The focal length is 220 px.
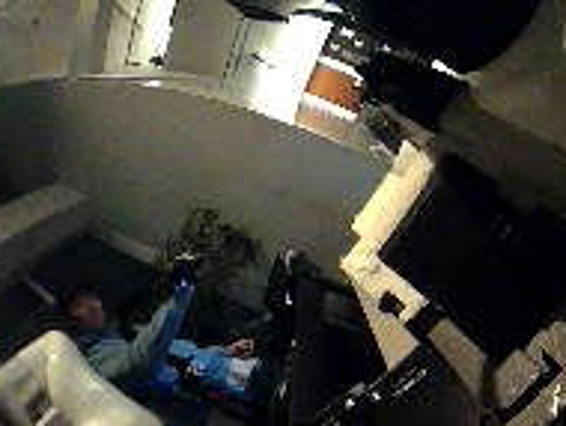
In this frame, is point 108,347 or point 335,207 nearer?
point 108,347

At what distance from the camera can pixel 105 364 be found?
530 mm

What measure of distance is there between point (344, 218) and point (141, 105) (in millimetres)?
2141

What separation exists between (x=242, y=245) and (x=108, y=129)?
75.72 inches

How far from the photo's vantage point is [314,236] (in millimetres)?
2059

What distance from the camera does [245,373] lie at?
0.788 metres

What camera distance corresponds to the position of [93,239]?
8.543ft

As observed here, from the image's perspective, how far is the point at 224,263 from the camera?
232.0cm

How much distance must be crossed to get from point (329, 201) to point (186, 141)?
1.356 meters

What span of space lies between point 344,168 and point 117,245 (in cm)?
291.6

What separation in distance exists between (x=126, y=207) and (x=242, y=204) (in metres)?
1.477

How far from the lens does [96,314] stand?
704 mm

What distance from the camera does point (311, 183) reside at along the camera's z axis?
6.148 ft

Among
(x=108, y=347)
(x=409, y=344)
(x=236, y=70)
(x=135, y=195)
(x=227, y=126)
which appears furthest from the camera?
(x=236, y=70)

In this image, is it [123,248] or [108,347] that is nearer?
[108,347]

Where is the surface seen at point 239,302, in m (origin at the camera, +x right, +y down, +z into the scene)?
(-0.529, 1.061, 2.553)

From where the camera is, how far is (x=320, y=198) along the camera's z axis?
191.1cm

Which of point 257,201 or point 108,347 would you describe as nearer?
point 108,347

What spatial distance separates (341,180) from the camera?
1819mm

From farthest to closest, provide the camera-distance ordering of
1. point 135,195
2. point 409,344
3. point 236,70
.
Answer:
point 236,70, point 135,195, point 409,344

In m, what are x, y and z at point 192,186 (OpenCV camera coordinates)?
(-0.856, -0.273, 2.090)

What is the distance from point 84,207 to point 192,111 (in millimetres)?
2081

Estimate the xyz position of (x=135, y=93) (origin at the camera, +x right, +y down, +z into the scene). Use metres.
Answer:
(-1.367, -1.182, 1.814)
